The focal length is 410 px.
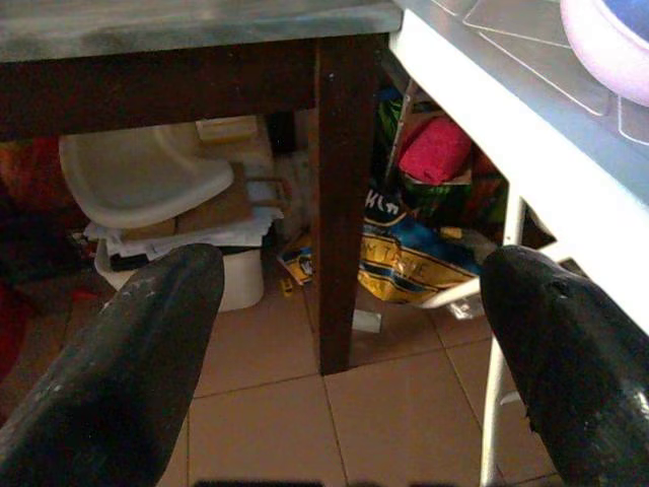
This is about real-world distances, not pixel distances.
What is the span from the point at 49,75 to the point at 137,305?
1.155 feet

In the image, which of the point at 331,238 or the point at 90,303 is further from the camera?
the point at 90,303

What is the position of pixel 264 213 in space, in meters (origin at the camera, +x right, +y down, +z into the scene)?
(-0.119, -0.058, 0.825)

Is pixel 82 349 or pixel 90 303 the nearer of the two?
pixel 82 349

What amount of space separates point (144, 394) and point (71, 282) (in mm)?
1121

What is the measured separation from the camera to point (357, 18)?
1.091 ft

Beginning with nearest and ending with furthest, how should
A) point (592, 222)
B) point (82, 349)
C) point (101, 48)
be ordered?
point (82, 349), point (592, 222), point (101, 48)

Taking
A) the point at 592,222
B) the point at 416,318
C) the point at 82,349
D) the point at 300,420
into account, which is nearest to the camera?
the point at 82,349

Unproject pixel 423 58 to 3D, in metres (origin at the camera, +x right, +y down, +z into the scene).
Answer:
(0.078, -0.144, 0.321)

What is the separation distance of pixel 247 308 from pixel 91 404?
940 millimetres

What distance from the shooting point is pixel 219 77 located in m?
0.36

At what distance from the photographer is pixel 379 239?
2.780 ft

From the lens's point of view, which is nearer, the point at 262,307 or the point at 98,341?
the point at 98,341

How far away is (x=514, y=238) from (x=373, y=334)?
439 mm

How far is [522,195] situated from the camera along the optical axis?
23.1 centimetres

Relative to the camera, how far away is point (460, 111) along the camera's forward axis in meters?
0.28

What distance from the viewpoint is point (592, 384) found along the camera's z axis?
0.06 m

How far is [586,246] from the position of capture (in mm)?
193

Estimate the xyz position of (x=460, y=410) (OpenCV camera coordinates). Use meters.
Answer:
(0.278, 0.340, 0.833)

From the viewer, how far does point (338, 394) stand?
85.3cm

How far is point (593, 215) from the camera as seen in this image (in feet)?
0.61

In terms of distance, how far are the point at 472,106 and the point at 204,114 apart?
0.24 metres

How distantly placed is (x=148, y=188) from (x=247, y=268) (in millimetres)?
255
